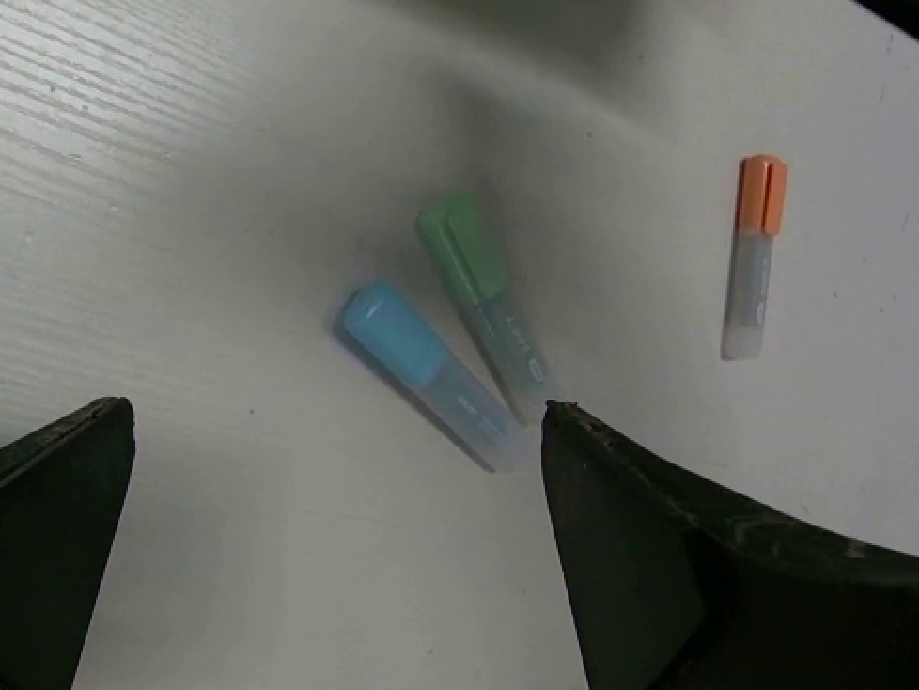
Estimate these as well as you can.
What side-to-side motion aligns the claw with the orange-capped marker at (763, 175)? Roughly is fine. 0.23 m right
How far in front of the end effector tip, along its axis, is the light blue marker at (380, 318)? Roughly is fine. 0.10 m
What advance is still needed to bring the fingertips level with the green cap? Roughly is fine. 0.14 m
